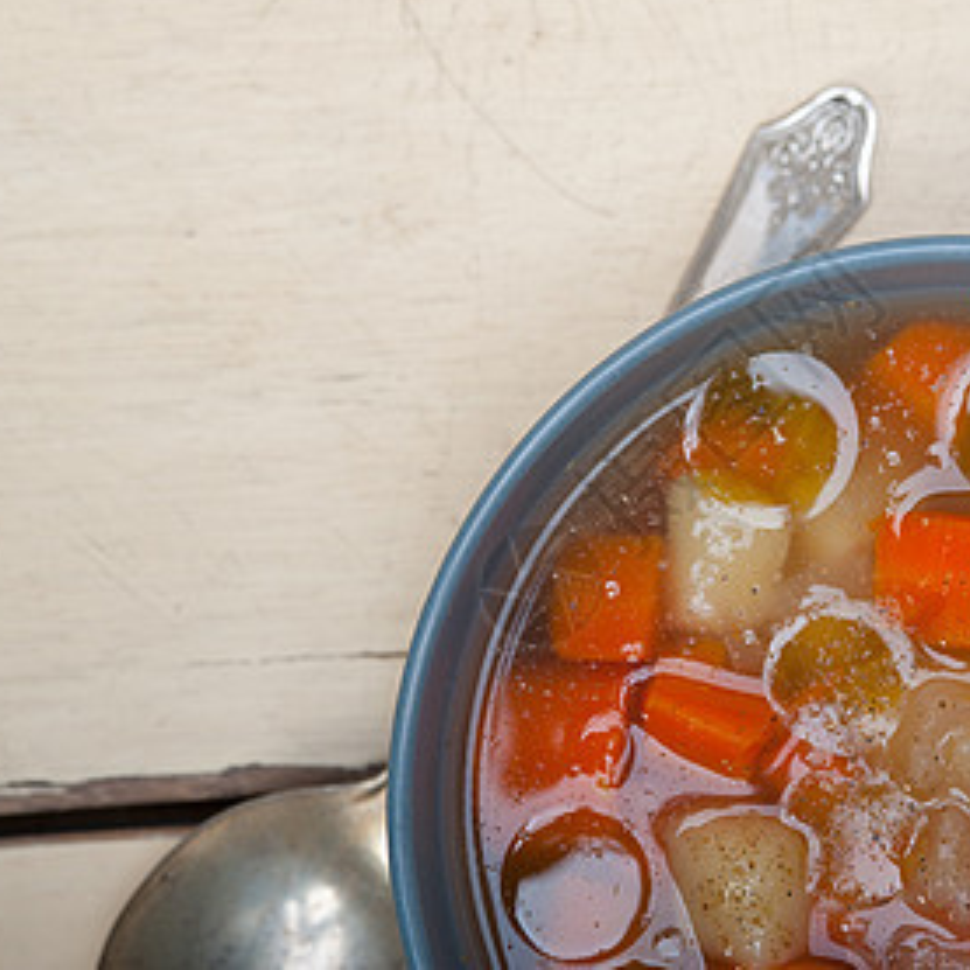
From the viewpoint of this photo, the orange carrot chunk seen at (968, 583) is 32.8 centimeters away.
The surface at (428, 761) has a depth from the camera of 32.8 centimeters.
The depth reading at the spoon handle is 36.8 centimeters.
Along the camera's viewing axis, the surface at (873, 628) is 32.8 centimeters out.
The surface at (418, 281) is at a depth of 37.6 centimeters.
